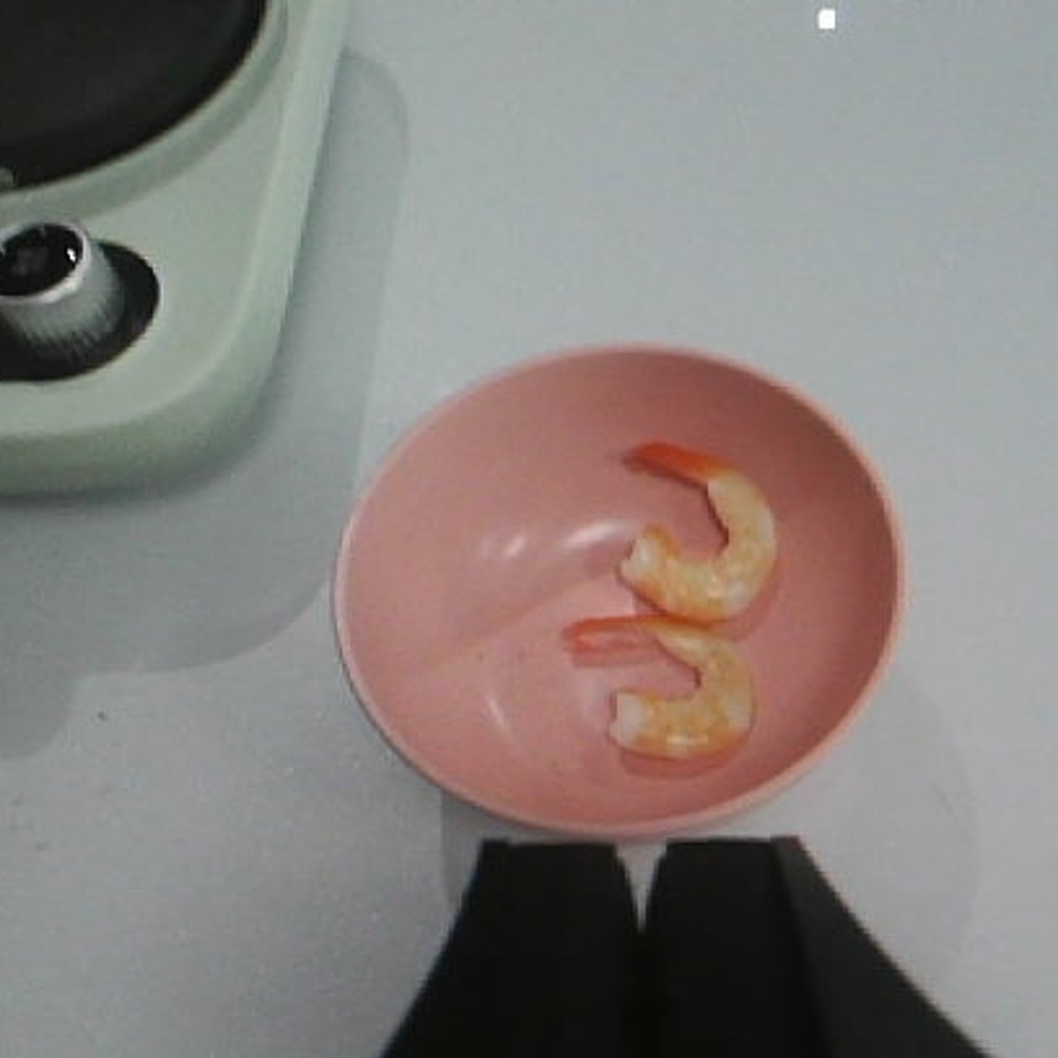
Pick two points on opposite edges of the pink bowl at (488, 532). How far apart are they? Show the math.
Real span ≈ 13.1 cm
Opposite edges: (335, 593), (901, 593)
Apparent span = 901 − 335 = 566 px
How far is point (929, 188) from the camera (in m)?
0.44
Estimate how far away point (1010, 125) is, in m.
0.45
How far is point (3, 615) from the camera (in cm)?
37.5
